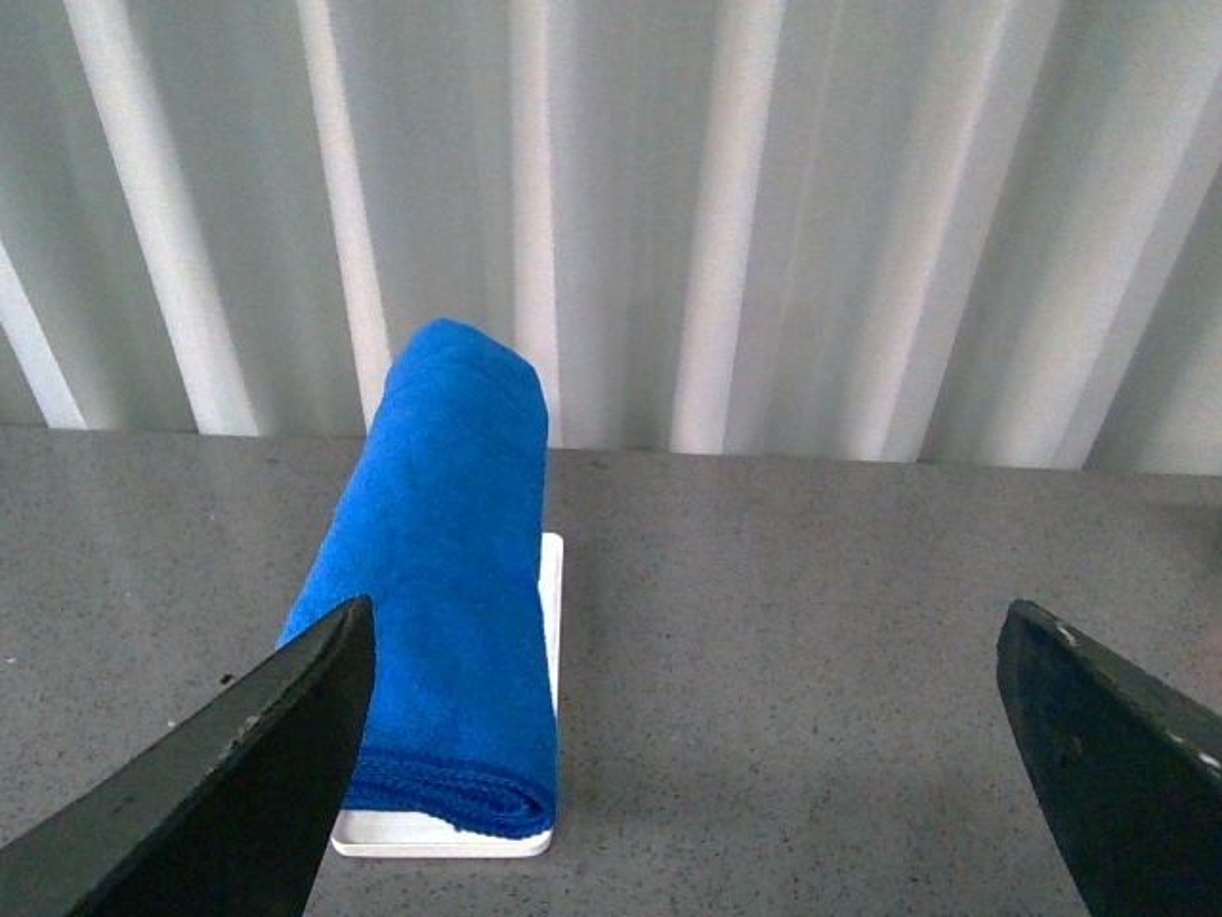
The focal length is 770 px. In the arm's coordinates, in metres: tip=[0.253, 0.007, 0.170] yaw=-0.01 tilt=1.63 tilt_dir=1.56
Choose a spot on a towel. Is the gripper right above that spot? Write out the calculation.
Towel: pixel (443, 574)
Spot straight below the gripper: below the picture
Offset right in the picture ~ -0.071 m
Offset up in the picture ~ 0.168 m
Picture right, in the arm's axes = (cos(yaw), sin(yaw)) = (cos(-0.01), sin(-0.01)) = (1.000, -0.010)
Picture up, in the arm's axes = (-sin(yaw), cos(yaw)) = (0.010, 1.000)
Move = offset right * picture right + offset up * picture up = -0.071 * (1.000, -0.010) + 0.168 * (0.010, 1.000) = (-0.069, 0.169) m
Goal = tip + move = (0.253, 0.007) + (-0.069, 0.169) = (0.184, 0.176) m
Distance to move = sqrt((-0.069)**2 + 0.169**2) = 0.183 m
Lined up (within 0.02 m)? 0.183 >= 0.02, so no
